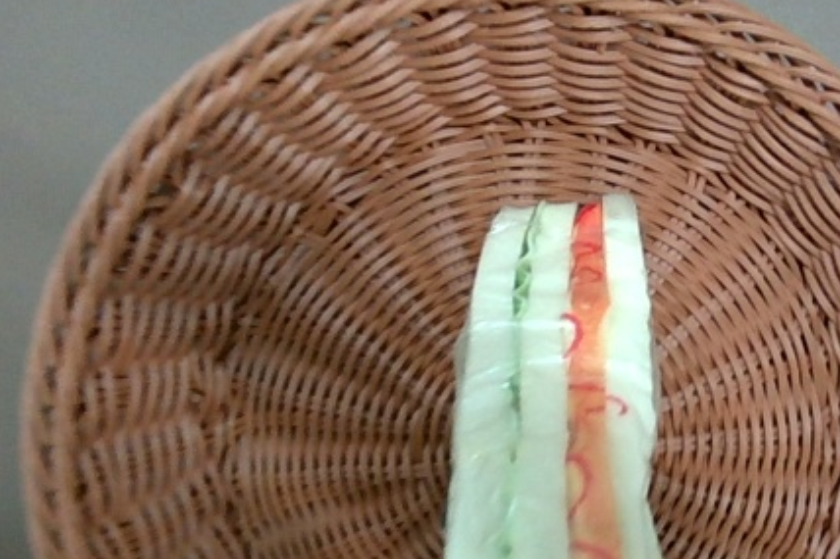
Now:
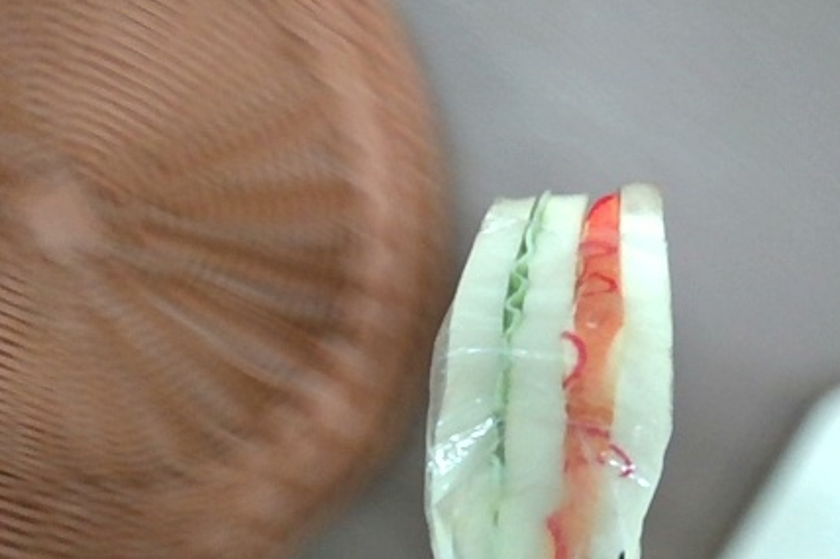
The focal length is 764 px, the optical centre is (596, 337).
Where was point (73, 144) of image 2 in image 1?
hidden
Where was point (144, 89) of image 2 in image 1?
hidden
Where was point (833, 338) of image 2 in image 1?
out of view
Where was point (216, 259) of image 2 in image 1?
[663, 506]
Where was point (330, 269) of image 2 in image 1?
[781, 542]
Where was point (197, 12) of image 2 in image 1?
[721, 259]
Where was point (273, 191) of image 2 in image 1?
[744, 450]
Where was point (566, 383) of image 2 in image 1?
moved
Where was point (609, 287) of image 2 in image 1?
moved
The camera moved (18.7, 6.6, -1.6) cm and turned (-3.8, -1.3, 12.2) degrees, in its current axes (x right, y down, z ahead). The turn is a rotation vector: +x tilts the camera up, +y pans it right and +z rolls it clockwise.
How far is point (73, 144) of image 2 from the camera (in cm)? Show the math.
Match in image 1: hidden, so can't triangulate
Depth ~ 28.5 cm
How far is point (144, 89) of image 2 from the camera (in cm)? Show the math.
Match in image 1: hidden, so can't triangulate
Depth ~ 28.2 cm
